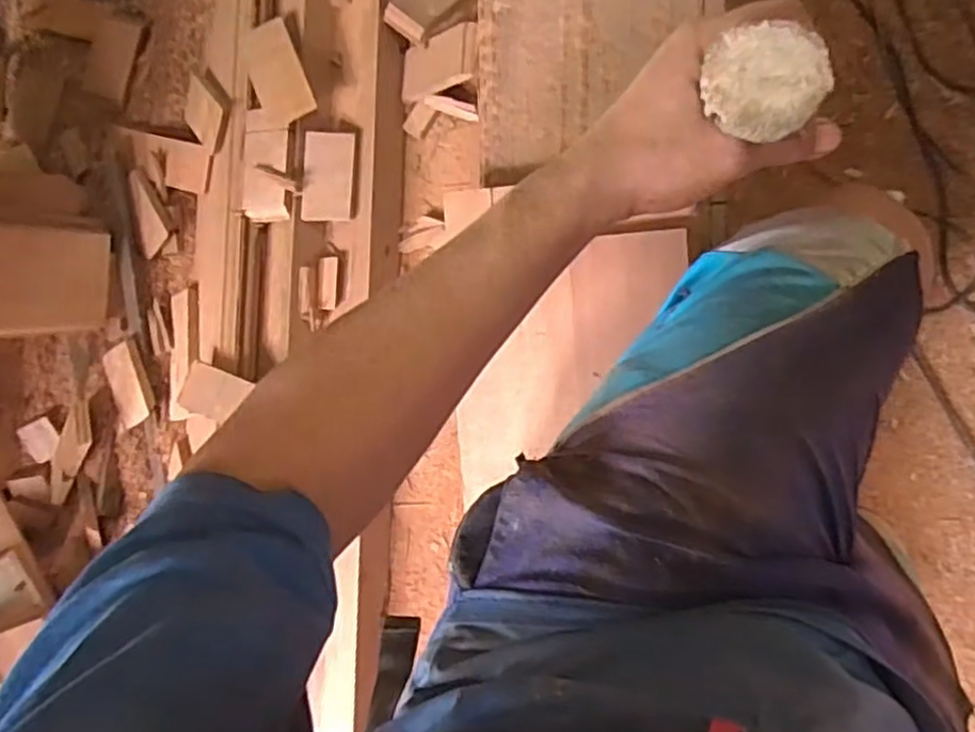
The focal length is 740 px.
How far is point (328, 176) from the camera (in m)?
0.690
